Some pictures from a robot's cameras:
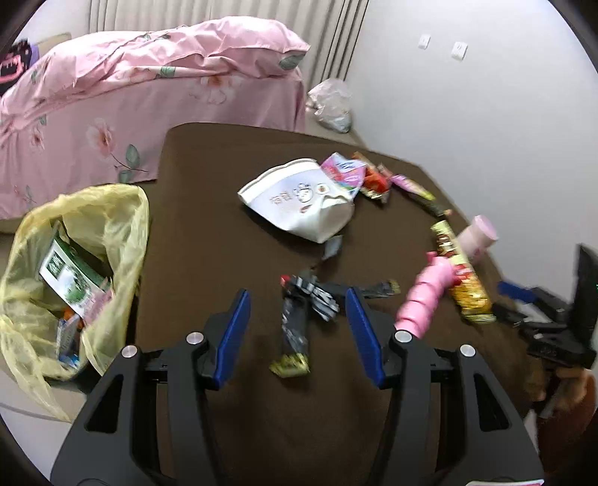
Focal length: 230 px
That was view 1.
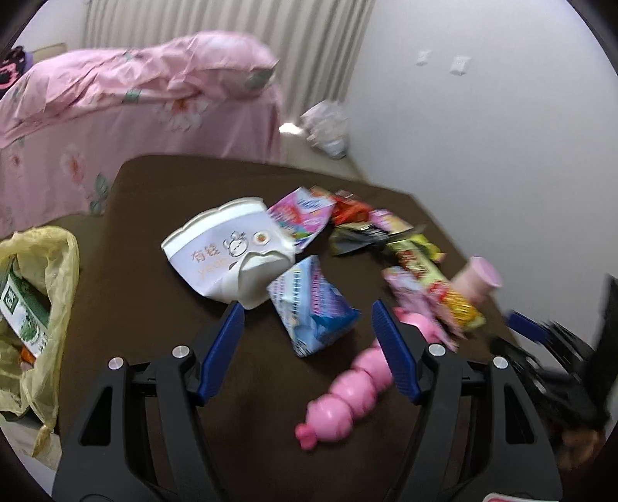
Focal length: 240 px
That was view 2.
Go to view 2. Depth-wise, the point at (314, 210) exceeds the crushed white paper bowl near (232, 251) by 0.08 m.
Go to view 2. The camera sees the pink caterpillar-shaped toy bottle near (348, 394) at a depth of 0.12 m.
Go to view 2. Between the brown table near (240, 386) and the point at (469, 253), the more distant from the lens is the point at (469, 253).
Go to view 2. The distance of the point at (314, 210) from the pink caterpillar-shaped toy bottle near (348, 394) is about 0.19 m.
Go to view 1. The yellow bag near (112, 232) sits 0.18 m from the camera.
